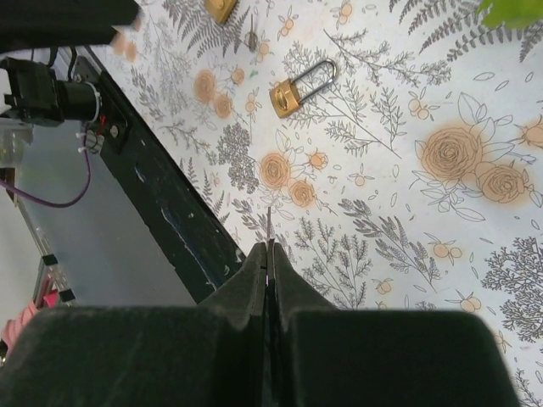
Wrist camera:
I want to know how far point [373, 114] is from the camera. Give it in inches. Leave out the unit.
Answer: 11.3
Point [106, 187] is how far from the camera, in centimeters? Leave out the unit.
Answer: 60.1
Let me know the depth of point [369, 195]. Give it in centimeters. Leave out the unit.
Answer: 29.9
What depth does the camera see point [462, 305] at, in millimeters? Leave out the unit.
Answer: 264
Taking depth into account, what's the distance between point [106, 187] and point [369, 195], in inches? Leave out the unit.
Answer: 19.4
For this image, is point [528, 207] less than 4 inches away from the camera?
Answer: no
